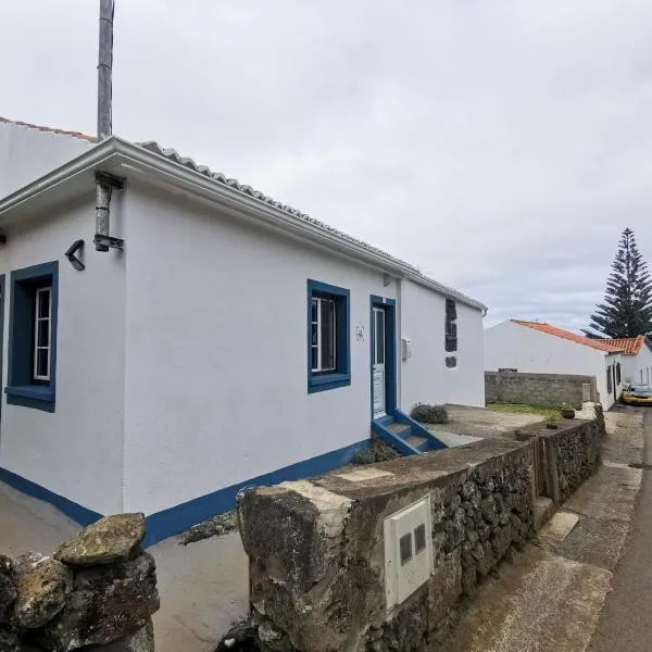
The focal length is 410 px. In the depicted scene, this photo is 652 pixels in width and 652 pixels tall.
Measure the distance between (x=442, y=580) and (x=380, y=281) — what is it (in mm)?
6275

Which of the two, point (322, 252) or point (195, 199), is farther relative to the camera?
point (322, 252)

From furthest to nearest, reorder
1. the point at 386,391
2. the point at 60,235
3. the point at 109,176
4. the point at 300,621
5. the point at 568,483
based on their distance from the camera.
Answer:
the point at 386,391
the point at 568,483
the point at 60,235
the point at 109,176
the point at 300,621

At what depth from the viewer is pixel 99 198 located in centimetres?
392

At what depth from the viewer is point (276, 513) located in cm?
225

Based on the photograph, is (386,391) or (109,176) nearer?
(109,176)

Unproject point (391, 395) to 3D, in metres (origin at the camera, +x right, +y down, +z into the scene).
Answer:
(1.42, 1.49, 8.90)

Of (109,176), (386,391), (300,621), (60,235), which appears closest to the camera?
(300,621)

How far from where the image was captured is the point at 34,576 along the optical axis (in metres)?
1.57

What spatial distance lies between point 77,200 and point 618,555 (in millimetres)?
7231

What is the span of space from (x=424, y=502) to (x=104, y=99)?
6.22 metres

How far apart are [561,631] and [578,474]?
5119 mm

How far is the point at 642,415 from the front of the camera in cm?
2123

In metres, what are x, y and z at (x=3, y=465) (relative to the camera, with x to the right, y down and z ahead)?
(-4.42, 1.91, 5.64)

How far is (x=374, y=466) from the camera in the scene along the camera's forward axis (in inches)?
134

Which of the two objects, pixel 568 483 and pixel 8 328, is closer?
pixel 8 328

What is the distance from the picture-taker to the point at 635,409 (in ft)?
81.0

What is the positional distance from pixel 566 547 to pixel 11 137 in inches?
350

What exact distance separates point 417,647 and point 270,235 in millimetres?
4734

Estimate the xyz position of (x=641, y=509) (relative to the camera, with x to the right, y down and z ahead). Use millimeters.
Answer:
(4833, 2803, 6305)

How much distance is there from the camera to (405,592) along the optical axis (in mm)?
2615

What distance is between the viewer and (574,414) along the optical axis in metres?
9.15

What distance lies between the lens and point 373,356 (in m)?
8.33
